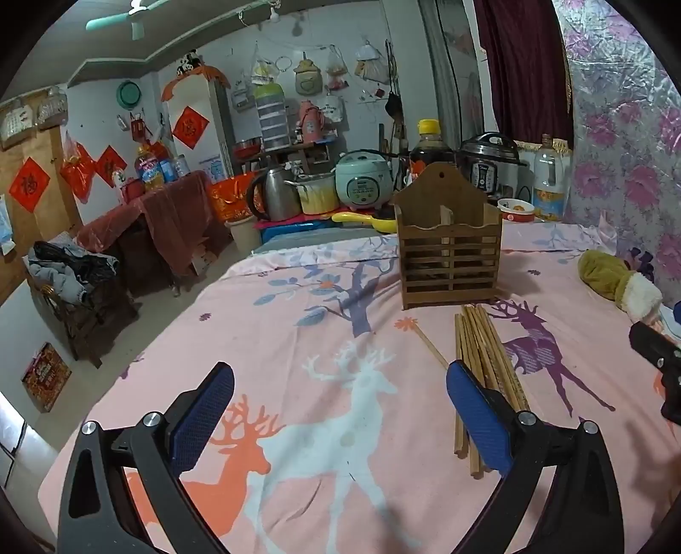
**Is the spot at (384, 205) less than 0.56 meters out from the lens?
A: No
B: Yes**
A

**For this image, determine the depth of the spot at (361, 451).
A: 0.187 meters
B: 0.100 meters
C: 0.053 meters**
A

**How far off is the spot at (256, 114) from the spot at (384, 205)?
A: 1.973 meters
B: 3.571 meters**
A

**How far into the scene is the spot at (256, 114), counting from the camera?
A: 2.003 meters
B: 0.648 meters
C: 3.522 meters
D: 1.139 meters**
A

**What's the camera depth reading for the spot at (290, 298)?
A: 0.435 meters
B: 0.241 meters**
A

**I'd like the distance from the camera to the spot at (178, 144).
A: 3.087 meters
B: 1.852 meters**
B

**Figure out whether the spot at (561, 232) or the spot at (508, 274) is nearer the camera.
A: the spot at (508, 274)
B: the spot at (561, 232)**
A

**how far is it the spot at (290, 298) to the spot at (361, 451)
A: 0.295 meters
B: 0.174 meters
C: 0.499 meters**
A

